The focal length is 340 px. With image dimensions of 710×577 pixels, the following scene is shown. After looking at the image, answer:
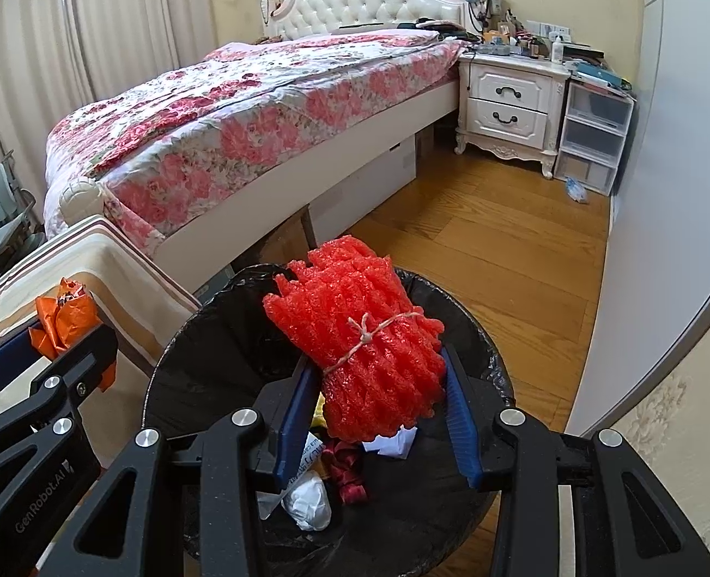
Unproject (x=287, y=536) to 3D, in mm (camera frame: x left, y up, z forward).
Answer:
(65, -223, 238)

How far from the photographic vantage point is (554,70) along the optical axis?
103.6cm

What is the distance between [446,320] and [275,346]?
162 mm

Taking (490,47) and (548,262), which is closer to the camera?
(548,262)

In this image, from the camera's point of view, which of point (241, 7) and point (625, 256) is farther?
point (241, 7)

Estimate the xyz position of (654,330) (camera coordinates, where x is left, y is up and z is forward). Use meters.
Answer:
(-0.431, -0.070, 0.340)

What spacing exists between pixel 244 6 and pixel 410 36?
7.357 feet

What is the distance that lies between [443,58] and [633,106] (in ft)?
2.905

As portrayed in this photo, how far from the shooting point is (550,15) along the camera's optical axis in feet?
3.597

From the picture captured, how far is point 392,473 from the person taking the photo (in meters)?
0.255

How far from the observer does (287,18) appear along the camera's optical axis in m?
1.972

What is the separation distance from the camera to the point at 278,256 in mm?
1015

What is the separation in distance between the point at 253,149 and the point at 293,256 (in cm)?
41.7

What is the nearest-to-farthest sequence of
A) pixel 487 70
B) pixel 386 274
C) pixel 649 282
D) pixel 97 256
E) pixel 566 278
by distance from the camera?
1. pixel 386 274
2. pixel 97 256
3. pixel 649 282
4. pixel 566 278
5. pixel 487 70

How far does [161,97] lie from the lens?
936 mm

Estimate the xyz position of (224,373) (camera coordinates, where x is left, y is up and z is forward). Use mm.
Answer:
(121, -79, 288)

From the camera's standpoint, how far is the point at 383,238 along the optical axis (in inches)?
47.53

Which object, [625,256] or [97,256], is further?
[625,256]

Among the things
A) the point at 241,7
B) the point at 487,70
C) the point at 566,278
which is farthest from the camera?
the point at 241,7

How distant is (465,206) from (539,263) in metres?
0.411

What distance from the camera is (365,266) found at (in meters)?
0.108

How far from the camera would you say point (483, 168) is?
4.915 ft

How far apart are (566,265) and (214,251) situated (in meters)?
1.100
